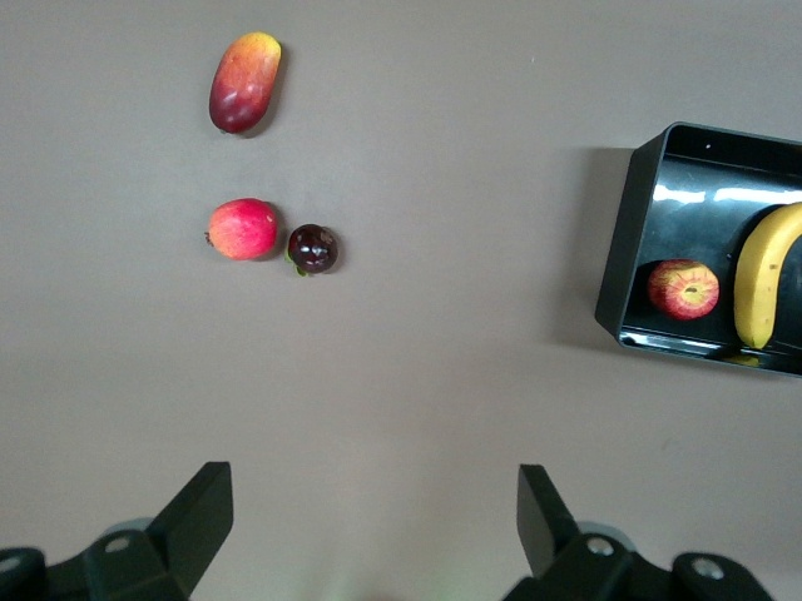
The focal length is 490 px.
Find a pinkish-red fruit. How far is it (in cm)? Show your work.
Position in the image: (243, 226)
Edges: (209, 229), (277, 229)
Span in pixels = 277 - 209 = 68 px
Real span ~ 7.7 cm
Depth = focal length * real span / span in pixels = 490 * 7.7 / 68 = 55.5 cm
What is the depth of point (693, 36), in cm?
57.3
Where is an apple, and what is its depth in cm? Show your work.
Position in the image: (683, 287)
Edges: (683, 258), (683, 319)
Span in pixels = 319 - 258 = 61 px
Real span ~ 7.2 cm
Depth = focal length * real span / span in pixels = 490 * 7.2 / 61 = 57.8 cm
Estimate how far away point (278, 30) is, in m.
0.589
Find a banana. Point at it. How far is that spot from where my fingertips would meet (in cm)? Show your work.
Where the fingertips would meet: at (374, 489), depth ~ 16.4 cm
Banana: at (765, 251), depth ~ 57.1 cm
Ahead = object depth - fingertip depth = 57.1 - 16.4 = 40.7 cm
Right of the fingertips ~ 43.7 cm
Down from the fingertips ~ -12.7 cm
Straight-line distance = sqrt(ahead**2 + right**2 + down**2) = sqrt(40.7**2 + 43.7**2 + (-12.7)**2) = 61.1 cm
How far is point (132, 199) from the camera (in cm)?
62.8
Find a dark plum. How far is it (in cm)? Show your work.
Position in the image: (313, 243)
Edges: (287, 249), (337, 249)
Span in pixels = 337 - 287 = 50 px
Real span ~ 6.0 cm
Depth = focal length * real span / span in pixels = 490 * 6.0 / 50 = 58.8 cm
